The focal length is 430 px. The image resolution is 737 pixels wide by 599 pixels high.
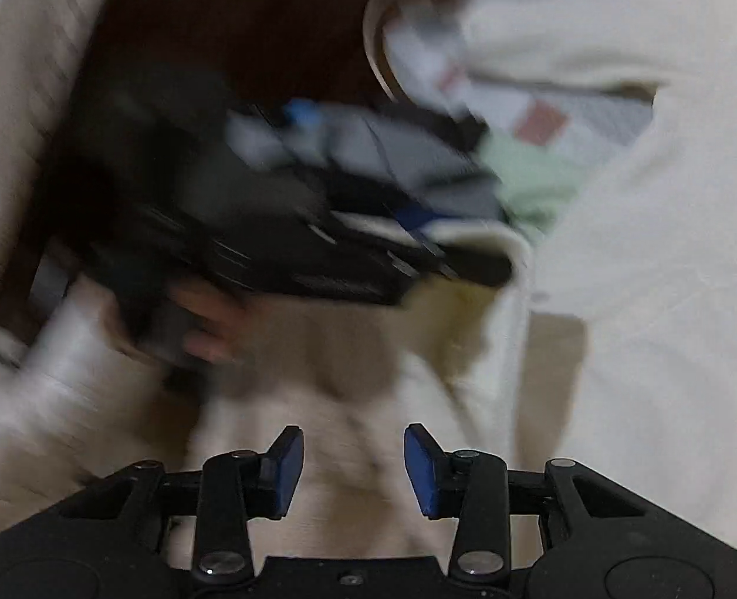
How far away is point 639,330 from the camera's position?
234 mm

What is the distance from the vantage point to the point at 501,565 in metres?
0.05

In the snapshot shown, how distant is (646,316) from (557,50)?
30.5cm

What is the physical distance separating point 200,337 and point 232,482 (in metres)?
0.16

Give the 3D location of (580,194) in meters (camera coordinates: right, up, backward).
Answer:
(0.175, 0.089, -0.322)

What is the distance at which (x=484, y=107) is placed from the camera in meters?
0.49

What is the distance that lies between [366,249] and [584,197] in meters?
0.23

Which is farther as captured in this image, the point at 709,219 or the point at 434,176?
the point at 434,176

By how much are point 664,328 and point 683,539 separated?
8.53 inches

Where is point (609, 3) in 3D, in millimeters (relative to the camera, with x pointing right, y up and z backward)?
(255, 316, -326)

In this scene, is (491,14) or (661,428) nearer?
(661,428)

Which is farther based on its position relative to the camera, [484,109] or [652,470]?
[484,109]

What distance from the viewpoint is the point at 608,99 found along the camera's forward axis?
34.7 centimetres

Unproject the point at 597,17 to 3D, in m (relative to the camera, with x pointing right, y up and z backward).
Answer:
(0.235, 0.292, -0.329)

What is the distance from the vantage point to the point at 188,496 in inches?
3.19

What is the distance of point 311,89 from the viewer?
721 mm

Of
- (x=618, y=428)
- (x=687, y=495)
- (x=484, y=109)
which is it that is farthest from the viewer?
(x=484, y=109)

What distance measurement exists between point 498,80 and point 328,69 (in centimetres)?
35.6

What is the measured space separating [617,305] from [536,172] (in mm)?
170

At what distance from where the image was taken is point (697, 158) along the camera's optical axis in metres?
0.24

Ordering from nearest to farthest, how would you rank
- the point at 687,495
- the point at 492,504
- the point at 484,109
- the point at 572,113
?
the point at 492,504
the point at 687,495
the point at 572,113
the point at 484,109

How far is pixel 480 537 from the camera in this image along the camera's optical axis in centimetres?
6.1

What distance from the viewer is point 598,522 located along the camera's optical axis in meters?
0.06
